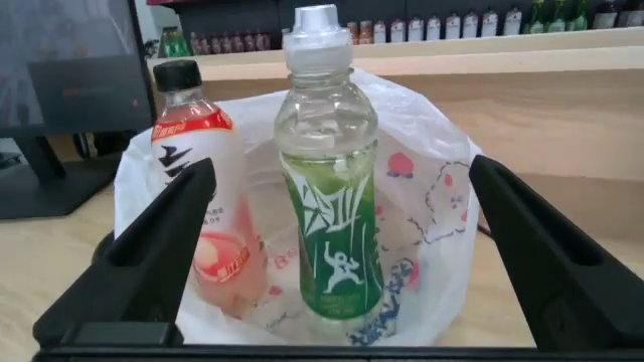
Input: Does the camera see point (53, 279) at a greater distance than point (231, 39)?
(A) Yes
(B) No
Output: (B)
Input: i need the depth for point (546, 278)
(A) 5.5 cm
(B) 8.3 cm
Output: (B)
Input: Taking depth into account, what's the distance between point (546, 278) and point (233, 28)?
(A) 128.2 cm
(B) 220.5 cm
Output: (B)
